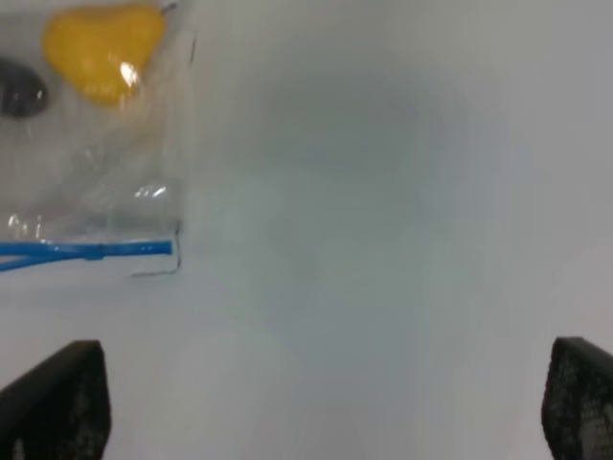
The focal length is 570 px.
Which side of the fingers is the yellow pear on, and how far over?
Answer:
Left: 15.3 cm.
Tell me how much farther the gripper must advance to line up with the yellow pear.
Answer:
Around 34.9 cm.
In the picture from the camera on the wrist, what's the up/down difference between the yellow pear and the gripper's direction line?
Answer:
Up: 3.7 cm.
